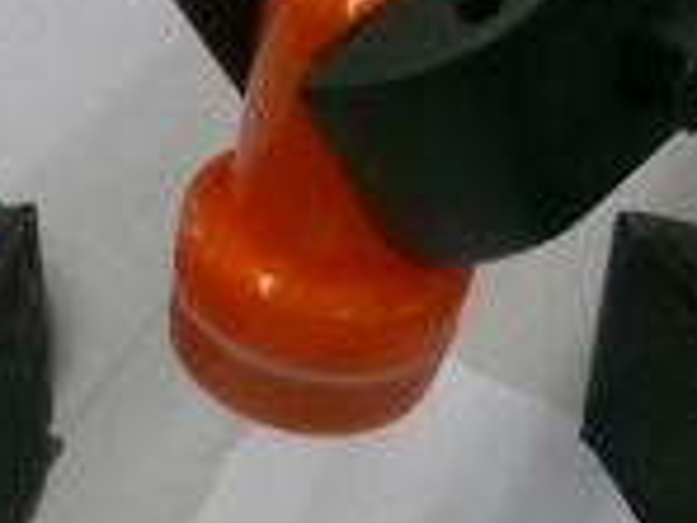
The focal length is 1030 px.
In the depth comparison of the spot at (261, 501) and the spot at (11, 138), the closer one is the spot at (261, 501).
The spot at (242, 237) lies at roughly 8.4 centimetres from the camera.
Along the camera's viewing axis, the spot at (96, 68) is 23.0 centimetres out.
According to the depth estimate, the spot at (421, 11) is 6.5 centimetres from the camera.
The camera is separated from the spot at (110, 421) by 17.8 centimetres.
